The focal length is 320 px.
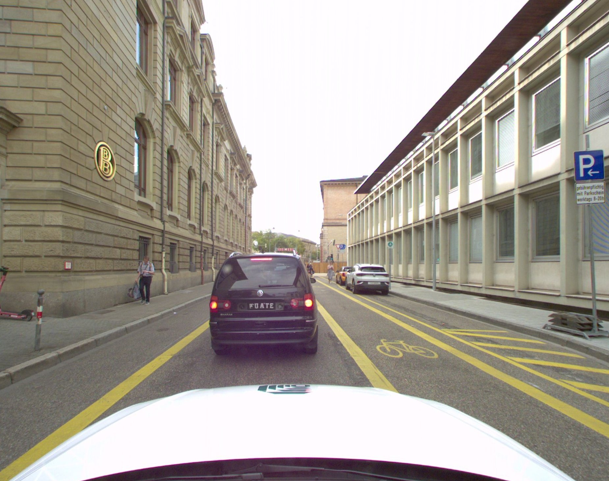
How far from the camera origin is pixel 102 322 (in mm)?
7454

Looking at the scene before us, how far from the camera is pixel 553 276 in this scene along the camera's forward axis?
1104 centimetres

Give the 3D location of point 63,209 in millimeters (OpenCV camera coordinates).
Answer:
(-6347, -794, 7982)

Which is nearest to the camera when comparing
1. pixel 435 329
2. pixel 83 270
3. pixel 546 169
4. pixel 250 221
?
pixel 435 329

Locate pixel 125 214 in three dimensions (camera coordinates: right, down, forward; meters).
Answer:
(-6.46, -0.91, 11.07)

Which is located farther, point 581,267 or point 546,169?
point 546,169

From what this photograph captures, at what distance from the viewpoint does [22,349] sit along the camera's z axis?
4900 millimetres

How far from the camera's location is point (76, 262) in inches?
330

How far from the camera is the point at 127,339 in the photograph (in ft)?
21.4

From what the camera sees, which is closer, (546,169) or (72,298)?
(72,298)

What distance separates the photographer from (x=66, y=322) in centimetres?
716

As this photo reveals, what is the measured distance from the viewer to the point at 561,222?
34.2 feet

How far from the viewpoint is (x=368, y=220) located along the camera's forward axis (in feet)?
117

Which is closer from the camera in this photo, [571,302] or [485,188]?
[571,302]

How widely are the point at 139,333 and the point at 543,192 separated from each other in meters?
13.3

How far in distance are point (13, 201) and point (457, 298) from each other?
50.1ft

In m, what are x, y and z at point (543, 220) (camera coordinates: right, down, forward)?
(8.33, -0.63, 12.04)

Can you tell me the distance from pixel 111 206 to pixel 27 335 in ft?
17.8

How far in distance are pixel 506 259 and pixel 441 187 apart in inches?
241

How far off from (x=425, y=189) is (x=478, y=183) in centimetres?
501

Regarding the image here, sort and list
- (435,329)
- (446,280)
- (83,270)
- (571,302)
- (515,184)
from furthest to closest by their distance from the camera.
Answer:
(446,280), (515,184), (571,302), (83,270), (435,329)

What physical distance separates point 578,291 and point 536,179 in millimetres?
4068

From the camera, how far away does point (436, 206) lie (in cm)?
1962
